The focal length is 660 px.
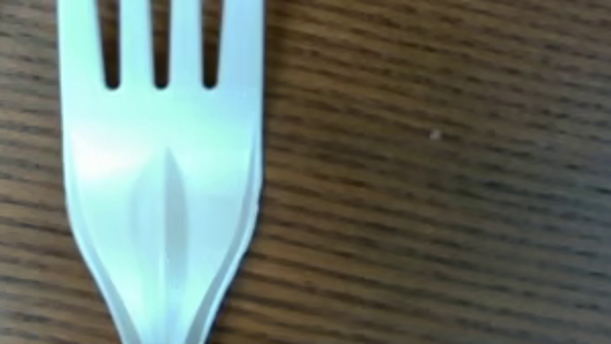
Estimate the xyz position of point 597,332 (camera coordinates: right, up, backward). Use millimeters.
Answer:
(42, -24, -109)

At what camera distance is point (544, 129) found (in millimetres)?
101

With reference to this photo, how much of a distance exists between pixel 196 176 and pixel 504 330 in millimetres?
52

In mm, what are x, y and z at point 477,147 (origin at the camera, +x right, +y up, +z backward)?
(23, 4, -99)

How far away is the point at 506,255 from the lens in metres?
0.103

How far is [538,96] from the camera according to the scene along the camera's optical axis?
10.0cm

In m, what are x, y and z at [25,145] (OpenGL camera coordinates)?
(-0.039, 0.004, -0.088)

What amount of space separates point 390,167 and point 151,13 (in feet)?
0.130

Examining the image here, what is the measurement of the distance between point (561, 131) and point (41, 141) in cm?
7.3

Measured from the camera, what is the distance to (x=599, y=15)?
0.325 feet

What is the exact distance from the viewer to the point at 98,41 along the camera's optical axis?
83mm

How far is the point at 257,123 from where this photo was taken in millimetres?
88

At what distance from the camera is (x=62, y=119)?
8.8 cm

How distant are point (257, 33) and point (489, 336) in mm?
57

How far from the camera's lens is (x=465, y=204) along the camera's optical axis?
0.101 meters

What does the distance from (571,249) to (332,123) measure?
0.040 meters

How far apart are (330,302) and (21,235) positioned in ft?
0.152

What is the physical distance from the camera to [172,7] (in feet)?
0.278

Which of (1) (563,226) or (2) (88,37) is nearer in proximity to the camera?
(2) (88,37)
